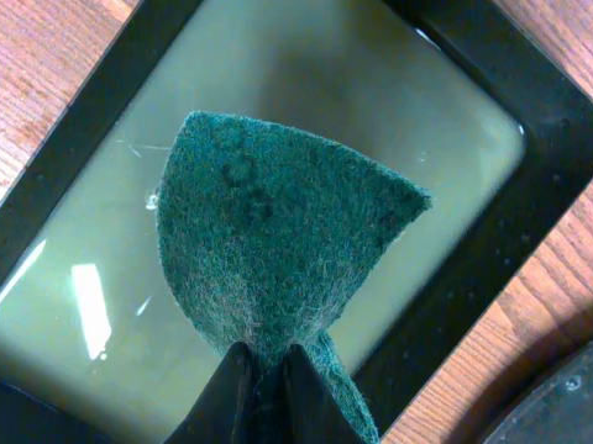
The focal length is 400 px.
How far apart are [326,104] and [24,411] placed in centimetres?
20.9

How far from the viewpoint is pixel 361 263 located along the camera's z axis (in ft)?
0.31

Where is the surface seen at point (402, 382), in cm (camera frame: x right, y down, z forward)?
(4.9, 7.6, 19.3)

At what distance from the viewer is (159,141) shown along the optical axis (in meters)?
0.18

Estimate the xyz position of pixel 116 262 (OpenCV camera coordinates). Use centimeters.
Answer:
(-8.6, 1.9, 18.6)

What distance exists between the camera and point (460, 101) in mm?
207

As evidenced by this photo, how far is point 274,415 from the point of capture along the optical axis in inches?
3.13

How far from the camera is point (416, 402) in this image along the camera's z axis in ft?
0.77

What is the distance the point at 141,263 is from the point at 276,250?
0.405 ft

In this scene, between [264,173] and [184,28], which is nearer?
[264,173]

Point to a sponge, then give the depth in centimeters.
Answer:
(276, 234), 8.9 centimeters

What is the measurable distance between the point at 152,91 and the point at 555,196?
0.19 metres

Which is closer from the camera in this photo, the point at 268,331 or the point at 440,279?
the point at 268,331

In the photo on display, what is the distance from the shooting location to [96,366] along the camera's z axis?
19.3 centimetres

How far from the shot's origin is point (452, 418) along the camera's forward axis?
242 millimetres

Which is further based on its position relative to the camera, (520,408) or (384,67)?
(520,408)

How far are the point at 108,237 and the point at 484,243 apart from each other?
0.18m

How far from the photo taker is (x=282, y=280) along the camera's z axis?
88 mm
